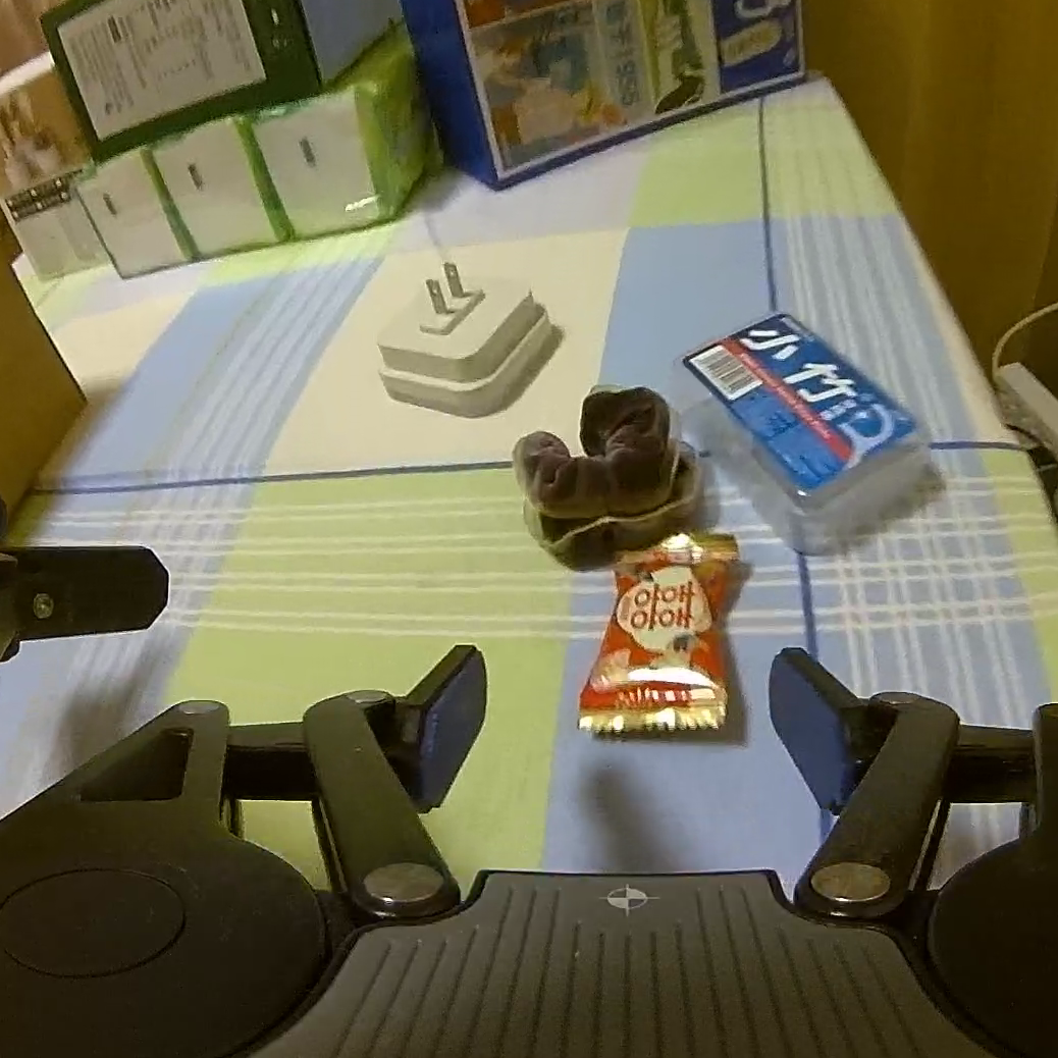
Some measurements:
**Please work out how wide the red snack packet is.
a) 6 cm b) 1 cm c) 2 cm d) 3 cm**
d) 3 cm

**For my depth test, please say which of the red snack packet and the cloth located at [335, 531] is the farther object.
a) the red snack packet b) the cloth**
b) the cloth

